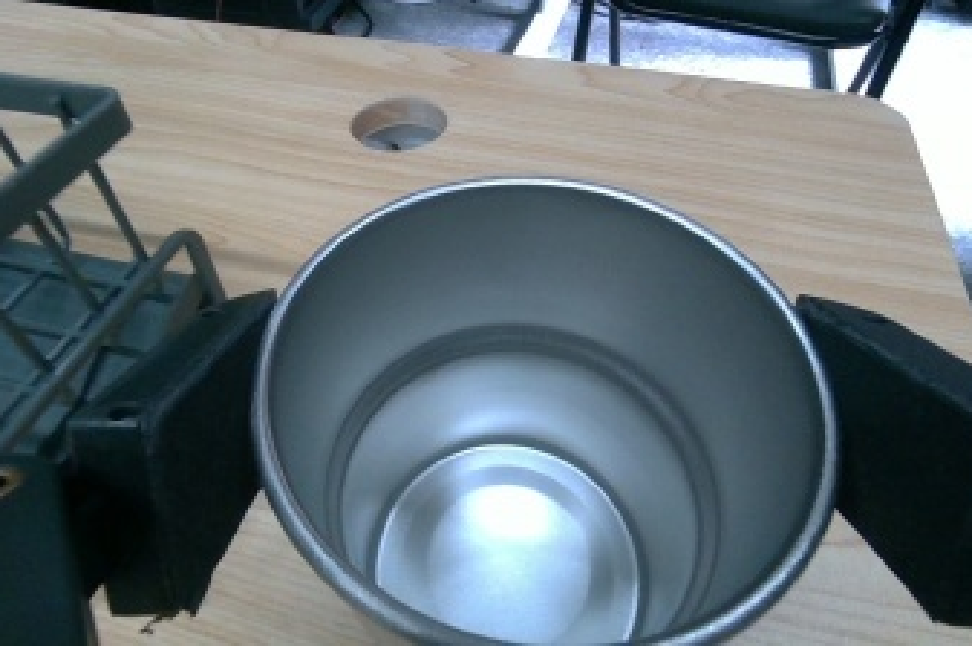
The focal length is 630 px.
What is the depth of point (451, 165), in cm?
29.8
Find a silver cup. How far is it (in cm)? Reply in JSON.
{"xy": [546, 428], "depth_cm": 12.9}
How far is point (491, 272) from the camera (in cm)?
11.3
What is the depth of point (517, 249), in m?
0.11
